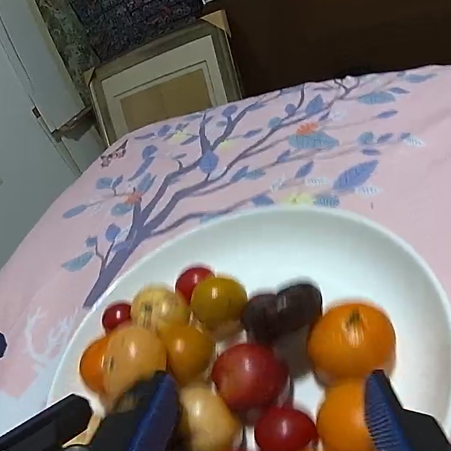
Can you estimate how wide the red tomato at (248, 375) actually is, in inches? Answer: 1.4
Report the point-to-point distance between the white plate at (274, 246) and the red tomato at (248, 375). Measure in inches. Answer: 4.8
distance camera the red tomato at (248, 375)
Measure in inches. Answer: 7.5
